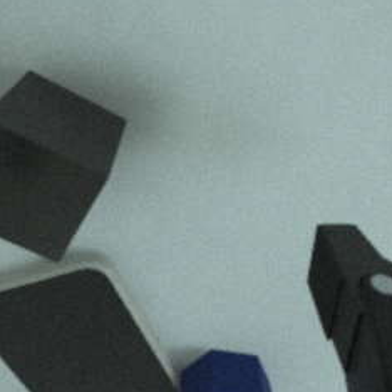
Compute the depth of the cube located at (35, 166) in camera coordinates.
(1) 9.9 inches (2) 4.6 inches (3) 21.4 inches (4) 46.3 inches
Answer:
(2) 4.6 inches
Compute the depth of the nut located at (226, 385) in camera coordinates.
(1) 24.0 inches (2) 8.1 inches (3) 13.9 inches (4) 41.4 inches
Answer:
(2) 8.1 inches
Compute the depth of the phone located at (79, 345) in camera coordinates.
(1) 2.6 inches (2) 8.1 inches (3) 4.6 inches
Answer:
(2) 8.1 inches
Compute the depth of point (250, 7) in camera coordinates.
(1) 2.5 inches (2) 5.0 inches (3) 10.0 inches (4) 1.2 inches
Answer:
(2) 5.0 inches
